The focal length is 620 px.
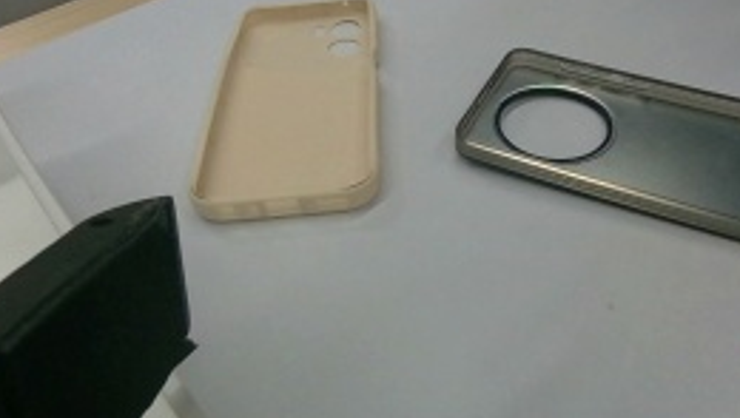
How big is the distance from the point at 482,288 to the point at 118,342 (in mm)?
163

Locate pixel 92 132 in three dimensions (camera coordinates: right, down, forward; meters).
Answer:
(-0.137, -0.039, 0.318)

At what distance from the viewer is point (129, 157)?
0.30m

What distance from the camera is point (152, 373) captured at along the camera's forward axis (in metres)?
0.08

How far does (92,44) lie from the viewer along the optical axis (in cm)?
38.6

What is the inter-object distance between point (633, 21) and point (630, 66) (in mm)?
48

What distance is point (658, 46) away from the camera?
0.32 m

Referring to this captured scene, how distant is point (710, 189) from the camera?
24.3 centimetres

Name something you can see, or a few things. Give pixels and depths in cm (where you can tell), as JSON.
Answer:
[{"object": "beige case", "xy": [288, 118], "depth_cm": 30.7}, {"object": "clear grey-rimmed case", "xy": [704, 154]}]

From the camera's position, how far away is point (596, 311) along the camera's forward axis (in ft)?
0.69

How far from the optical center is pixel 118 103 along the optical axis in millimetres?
336

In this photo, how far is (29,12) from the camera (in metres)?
1.97

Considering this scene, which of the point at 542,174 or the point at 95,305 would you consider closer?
the point at 95,305

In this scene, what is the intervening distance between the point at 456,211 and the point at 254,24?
0.639 feet

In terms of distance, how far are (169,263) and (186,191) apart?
0.662 ft

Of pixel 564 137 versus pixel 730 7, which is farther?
pixel 730 7

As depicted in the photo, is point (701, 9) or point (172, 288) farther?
point (701, 9)

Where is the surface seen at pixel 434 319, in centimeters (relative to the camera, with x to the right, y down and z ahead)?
(2.3, 3.8, 21.5)
